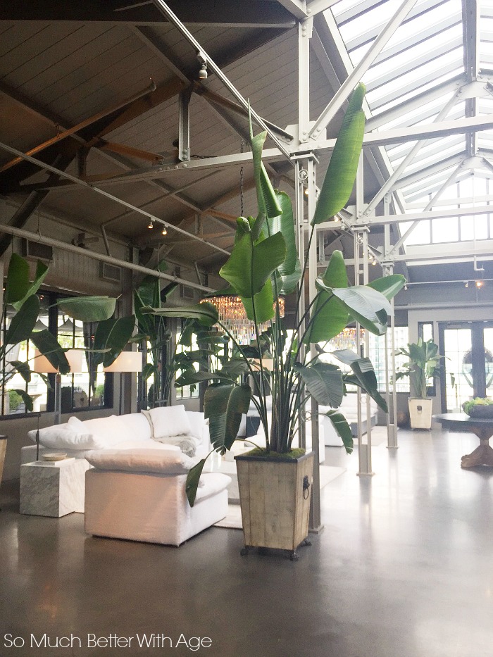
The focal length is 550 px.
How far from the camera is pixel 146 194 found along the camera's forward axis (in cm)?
834

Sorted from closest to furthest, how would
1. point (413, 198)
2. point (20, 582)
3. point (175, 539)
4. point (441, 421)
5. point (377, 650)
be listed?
point (377, 650), point (20, 582), point (175, 539), point (441, 421), point (413, 198)

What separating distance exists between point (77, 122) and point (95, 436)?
348 cm

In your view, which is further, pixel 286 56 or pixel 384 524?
pixel 286 56

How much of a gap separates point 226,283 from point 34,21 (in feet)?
28.6

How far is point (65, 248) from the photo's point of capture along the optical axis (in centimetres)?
698

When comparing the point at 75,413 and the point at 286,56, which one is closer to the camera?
the point at 286,56

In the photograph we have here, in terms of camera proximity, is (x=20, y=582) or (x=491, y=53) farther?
(x=491, y=53)

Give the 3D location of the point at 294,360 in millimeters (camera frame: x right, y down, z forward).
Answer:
(353, 237, 4027)

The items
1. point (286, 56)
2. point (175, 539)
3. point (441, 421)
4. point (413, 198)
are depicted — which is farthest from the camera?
point (413, 198)

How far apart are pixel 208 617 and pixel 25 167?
18.7ft

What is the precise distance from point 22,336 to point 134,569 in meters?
2.20

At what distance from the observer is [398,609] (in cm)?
289

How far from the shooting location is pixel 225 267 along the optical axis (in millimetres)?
3418

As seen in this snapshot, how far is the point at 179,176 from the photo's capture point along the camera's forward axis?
8273mm

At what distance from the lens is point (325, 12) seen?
5480mm

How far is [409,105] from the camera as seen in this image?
7438 millimetres

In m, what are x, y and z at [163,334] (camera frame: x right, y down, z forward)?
(-1.46, 0.10, 9.66)

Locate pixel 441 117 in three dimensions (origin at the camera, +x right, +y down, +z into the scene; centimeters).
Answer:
(261, -283, 738)

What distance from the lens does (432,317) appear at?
1309cm

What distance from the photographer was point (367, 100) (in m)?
7.48

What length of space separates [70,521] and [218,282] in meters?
8.69

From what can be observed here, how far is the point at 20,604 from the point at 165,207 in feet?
23.4
